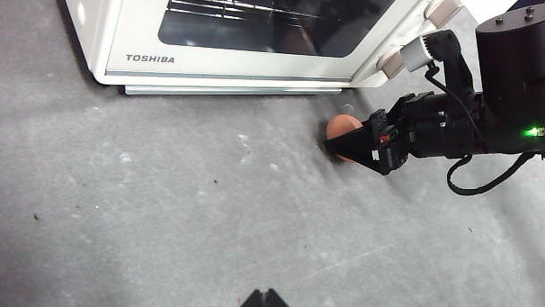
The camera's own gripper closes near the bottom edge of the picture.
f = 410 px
The oven is positioned to the gripper's left.
From the hand's current position, the egg is to the right.
Ignoring sideways offset, the oven is ahead of the fingertips along the gripper's pointing direction by 28 centimeters.
